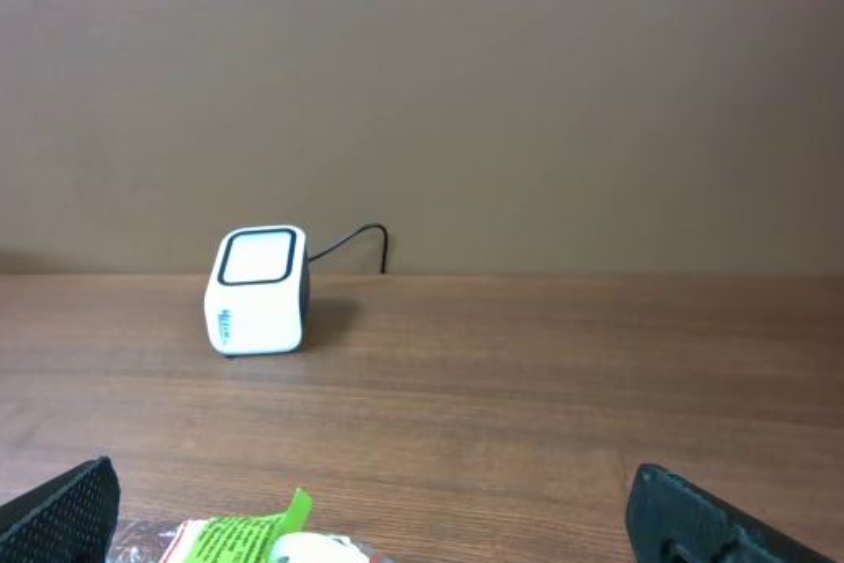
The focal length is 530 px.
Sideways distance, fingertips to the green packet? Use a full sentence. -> In the left-right direction, the green packet is displaced from the claw by 0.077 m left.
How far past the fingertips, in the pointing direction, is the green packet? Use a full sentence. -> Measured along the approach axis, the fingertips are short of the green packet by 0.110 m.
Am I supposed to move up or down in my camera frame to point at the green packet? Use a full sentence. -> In the camera picture, the vertical way to aim at the green packet is down.
